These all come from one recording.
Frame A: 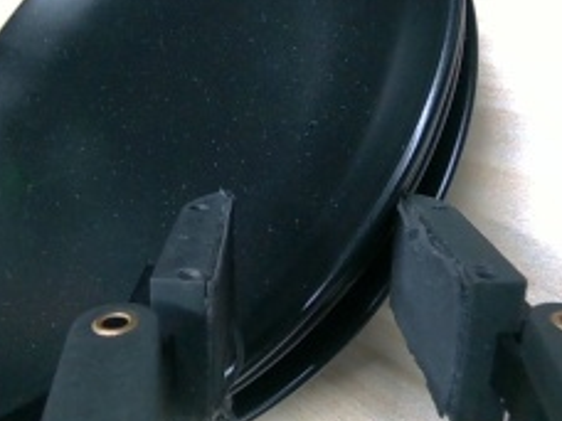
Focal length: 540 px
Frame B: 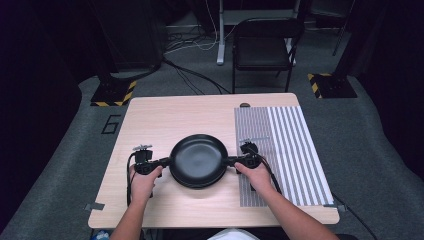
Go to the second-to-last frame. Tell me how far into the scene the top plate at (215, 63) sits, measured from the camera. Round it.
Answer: 19cm
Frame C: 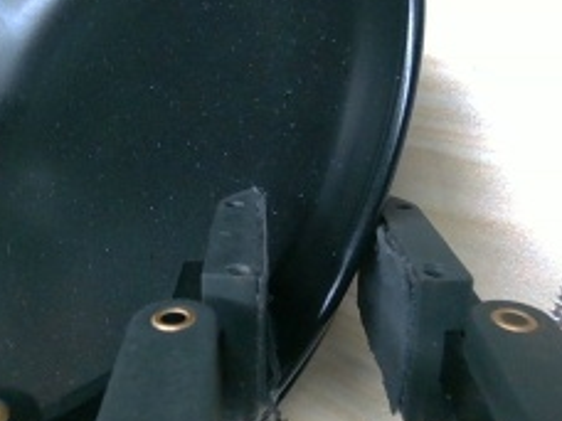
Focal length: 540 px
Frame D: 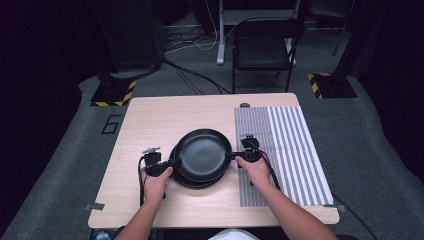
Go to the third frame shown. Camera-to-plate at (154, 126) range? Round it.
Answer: 18cm
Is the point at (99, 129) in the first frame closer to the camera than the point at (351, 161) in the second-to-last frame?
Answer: no
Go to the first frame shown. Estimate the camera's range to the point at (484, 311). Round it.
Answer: 7cm
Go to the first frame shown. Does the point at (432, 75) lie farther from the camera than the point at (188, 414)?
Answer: yes
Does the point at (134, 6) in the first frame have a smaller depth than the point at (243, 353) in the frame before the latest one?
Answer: no
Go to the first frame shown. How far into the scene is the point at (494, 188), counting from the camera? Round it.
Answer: 14cm
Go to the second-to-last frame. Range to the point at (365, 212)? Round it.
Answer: 9cm
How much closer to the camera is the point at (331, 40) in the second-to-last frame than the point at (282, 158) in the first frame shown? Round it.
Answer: 4cm
